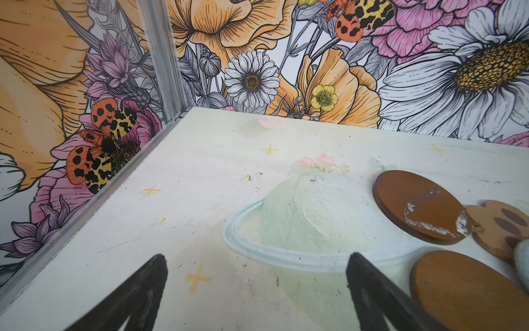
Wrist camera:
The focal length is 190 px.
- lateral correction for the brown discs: Right.
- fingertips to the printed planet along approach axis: 112 millimeters.
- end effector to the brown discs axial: 127 millimeters.
